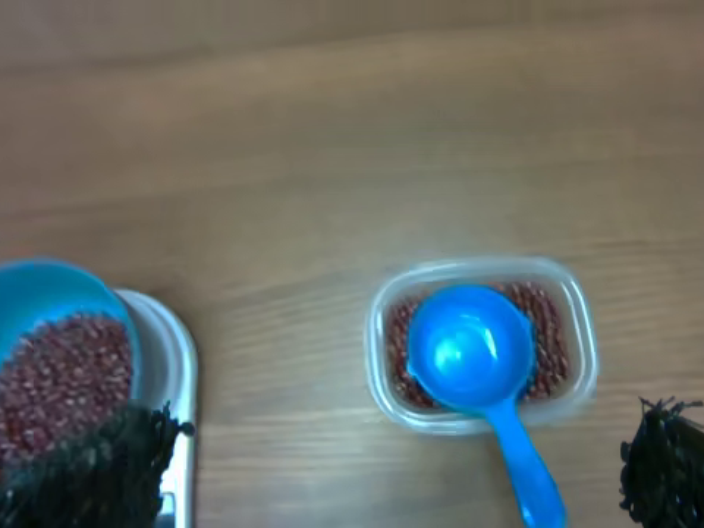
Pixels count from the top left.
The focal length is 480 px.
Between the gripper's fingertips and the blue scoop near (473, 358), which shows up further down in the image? the gripper's fingertips
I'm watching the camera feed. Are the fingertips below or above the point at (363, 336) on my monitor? below
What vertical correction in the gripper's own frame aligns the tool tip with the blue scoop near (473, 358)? 14.3 centimeters down
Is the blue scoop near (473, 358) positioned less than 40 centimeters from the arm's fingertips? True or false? true
